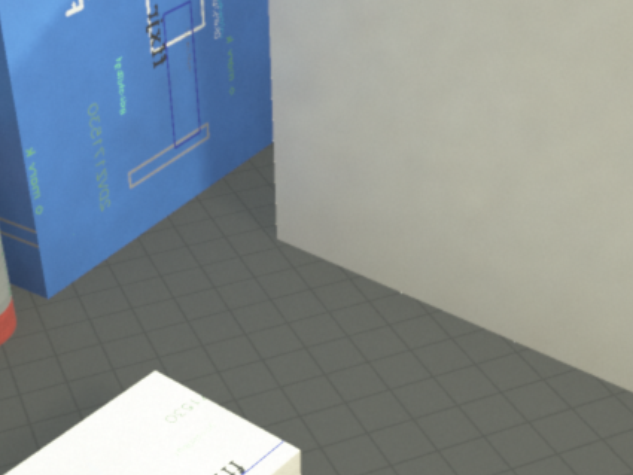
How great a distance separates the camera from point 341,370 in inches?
19.67

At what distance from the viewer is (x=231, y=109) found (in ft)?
2.086

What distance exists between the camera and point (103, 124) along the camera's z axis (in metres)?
0.546

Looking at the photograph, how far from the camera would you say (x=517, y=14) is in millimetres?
444

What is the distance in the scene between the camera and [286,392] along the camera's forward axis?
48.7 cm

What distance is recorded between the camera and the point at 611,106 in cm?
43.5

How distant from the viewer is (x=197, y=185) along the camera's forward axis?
62.8 cm

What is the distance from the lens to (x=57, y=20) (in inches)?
19.71

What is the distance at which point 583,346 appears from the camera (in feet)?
1.615
